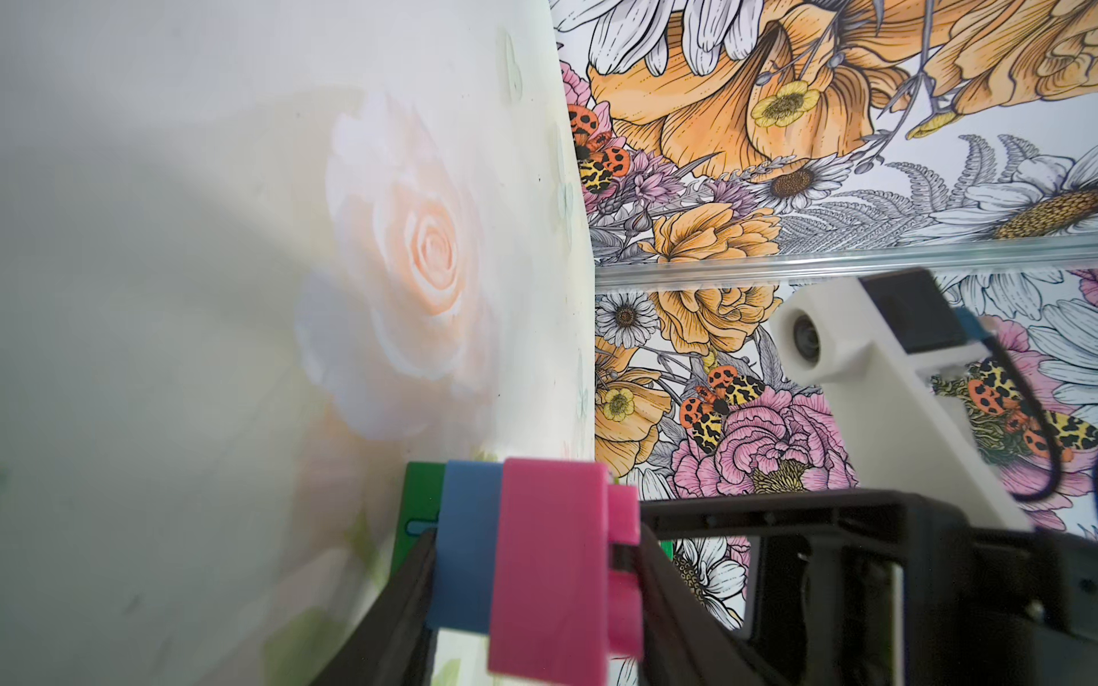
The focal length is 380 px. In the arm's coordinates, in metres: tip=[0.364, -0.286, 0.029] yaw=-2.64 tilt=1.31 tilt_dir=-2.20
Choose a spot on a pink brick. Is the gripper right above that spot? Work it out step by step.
Pink brick: at (553, 564)
Going straight down, the gripper lands at: (433, 531)
Offset right in the image ≈ -0.021 m (as if seen from straight overhead; perspective puts the point's pixel right of the landing spot)
Offset up in the image ≈ 0.012 m (as if seen from straight overhead; perspective puts the point's pixel below the landing spot)
Image right, in the arm's axes = (cos(yaw), sin(yaw)) = (cos(-2.64), sin(-2.64)) = (-0.877, -0.481)
Image up, in the arm's axes = (-sin(yaw), cos(yaw)) = (0.481, -0.877)
Move = offset right × image right + offset up × image up = -0.021 × (-0.877, -0.481) + 0.012 × (0.481, -0.877) = (0.024, 0.000) m
Goal = tip + move = (0.364, -0.286) + (0.024, 0.000) = (0.388, -0.286) m
Length of the move = √(0.024² + 0.000²) = 0.024 m
Lined up (within 0.02 m)? 0.024 ≥ 0.02, so no
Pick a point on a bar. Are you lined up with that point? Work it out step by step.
Bar: at (470, 535)
Going straight down, the gripper lands at: (433, 531)
Offset right in the image ≈ -0.017 m (as if seen from straight overhead; perspective puts the point's pixel right of the landing spot)
Offset up in the image ≈ 0.012 m
Image right, in the arm's axes = (cos(yaw), sin(yaw)) = (cos(-2.64), sin(-2.64)) = (-0.877, -0.481)
Image up, in the arm's axes = (-sin(yaw), cos(yaw)) = (0.481, -0.877)
Move = offset right × image right + offset up × image up = -0.017 × (-0.877, -0.481) + 0.012 × (0.481, -0.877) = (0.021, -0.002) m
Goal = tip + move = (0.364, -0.286) + (0.021, -0.002) = (0.385, -0.288) m
Length of the move = √(0.021² + (-0.002)²) = 0.021 m
Lined up (within 0.02 m)? 0.021 ≥ 0.02, so no
